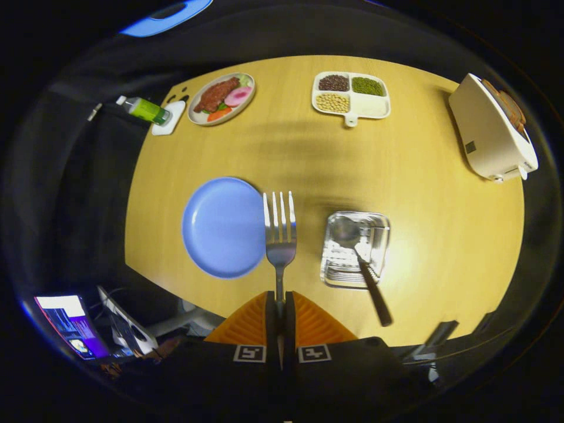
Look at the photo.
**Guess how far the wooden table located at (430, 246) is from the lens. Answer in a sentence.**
The z-distance from the camera to the wooden table located at (430, 246) is 25.2 cm.

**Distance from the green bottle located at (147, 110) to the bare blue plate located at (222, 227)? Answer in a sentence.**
In the real scene, the bare blue plate located at (222, 227) and the green bottle located at (147, 110) are separated by 46.8 cm, point to point.

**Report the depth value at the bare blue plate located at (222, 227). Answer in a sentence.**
Measured from the camera, the bare blue plate located at (222, 227) is 37.4 cm away.

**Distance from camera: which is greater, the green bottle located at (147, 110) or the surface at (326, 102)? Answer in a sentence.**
Between the green bottle located at (147, 110) and the surface at (326, 102), the object deeper in the scene is the green bottle located at (147, 110).

